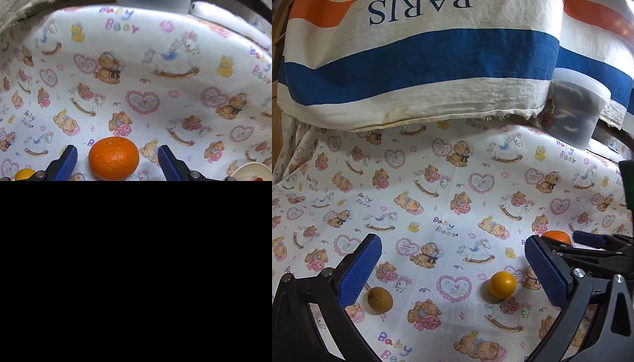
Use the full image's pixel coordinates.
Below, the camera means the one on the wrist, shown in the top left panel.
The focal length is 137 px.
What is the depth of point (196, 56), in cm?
8.7
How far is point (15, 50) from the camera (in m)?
0.154
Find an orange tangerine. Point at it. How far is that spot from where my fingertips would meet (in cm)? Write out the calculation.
Where the fingertips would meet: pixel (118, 148), depth ≈ 12.9 cm
Orange tangerine: pixel (113, 159), depth ≈ 11.5 cm
Ahead = object depth − fingertip depth = 11.5 − 12.9 = -1.4 cm
Right of the fingertips ≈ -0.5 cm
Down from the fingertips ≈ 0.7 cm
Straight-line distance = √(ahead² + right² + down²) = √((-1.4)² + (-0.5)² + 0.7²) = 1.6 cm
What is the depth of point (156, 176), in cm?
13.8
